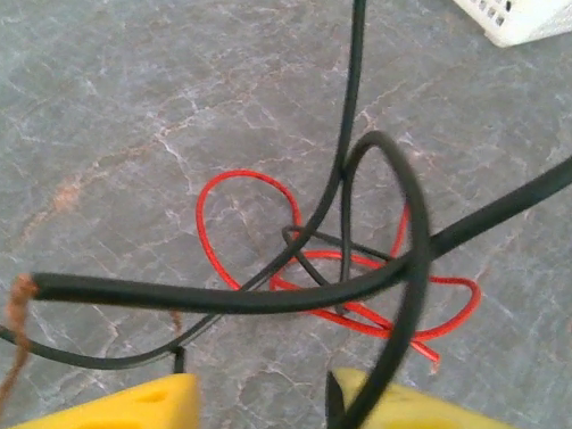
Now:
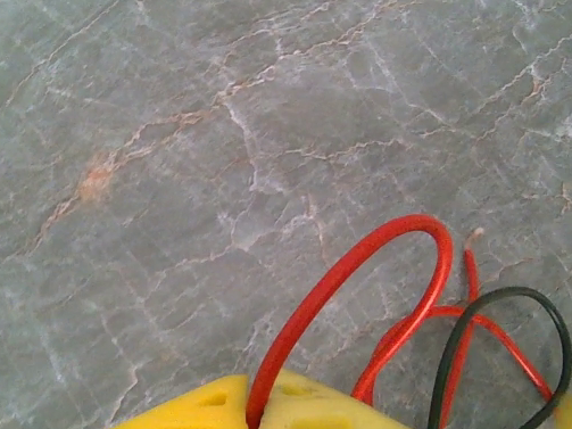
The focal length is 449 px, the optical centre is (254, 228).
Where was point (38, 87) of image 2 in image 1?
[13, 136]
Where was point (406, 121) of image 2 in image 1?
[290, 145]
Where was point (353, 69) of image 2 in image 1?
[248, 117]
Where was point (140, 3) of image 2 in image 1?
[88, 81]
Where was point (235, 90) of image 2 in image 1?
[167, 132]
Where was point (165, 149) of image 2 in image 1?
[119, 172]
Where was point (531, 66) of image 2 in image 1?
[364, 111]
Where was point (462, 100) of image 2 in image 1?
[324, 132]
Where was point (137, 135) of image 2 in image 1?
[96, 164]
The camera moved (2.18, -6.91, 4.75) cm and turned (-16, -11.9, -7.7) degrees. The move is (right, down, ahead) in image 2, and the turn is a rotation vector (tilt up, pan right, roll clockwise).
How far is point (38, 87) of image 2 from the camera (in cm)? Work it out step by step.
Same point in image 1: (13, 136)
Lens distortion: small
With the camera's turn undone = (13, 136) rotated by (16, 11.9, 7.7) degrees = (127, -19)
Parallax in y = -19 − 87 = -106 px
Pixels from centre = -19 − 228 = -247 px
Depth = (focal length × move down − pixels from centre × move ahead) ÷ parallax = (449 × (-6.91) − (-247) × 4.75) ÷ (-106) = (-3102.59 − (-1173.25)) ÷ (-106) = -1929.34 ÷ (-106) = 18.2 cm
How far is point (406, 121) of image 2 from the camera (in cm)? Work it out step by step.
Same point in image 1: (290, 145)
Lens distortion: small
With the camera's turn undone = (290, 145) rotated by (16, 11.9, 7.7) degrees = (418, 11)
Parallax in y = 11 − 121 = -110 px
Pixels from centre = 11 − 228 = -217 px
Depth = (focal length × move down − pixels from centre × move ahead) ÷ parallax = (449 × (-6.91) − (-217) × 4.75) ÷ (-110) = (-3102.59 − (-1030.75)) ÷ (-110) = -2071.84 ÷ (-110) = 18.8 cm
